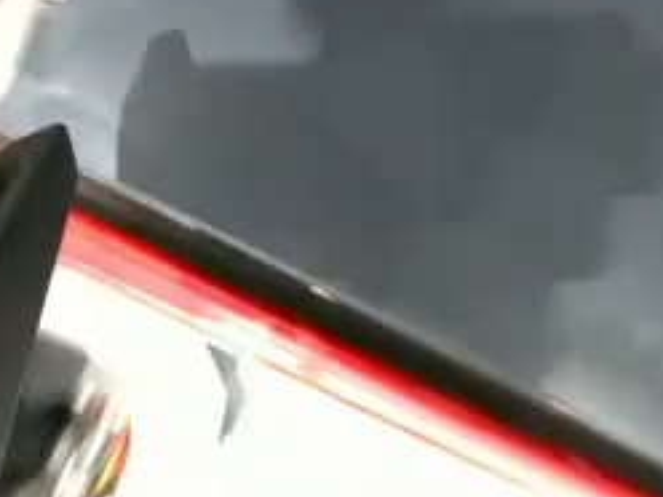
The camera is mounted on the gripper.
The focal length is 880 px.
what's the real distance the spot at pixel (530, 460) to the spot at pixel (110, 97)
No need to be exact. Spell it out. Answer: thirteen centimetres
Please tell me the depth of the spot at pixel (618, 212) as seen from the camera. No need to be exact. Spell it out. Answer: twenty centimetres
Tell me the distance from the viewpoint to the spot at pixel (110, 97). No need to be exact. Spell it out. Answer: nineteen centimetres
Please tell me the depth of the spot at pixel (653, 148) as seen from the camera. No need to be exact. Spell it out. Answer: twenty centimetres
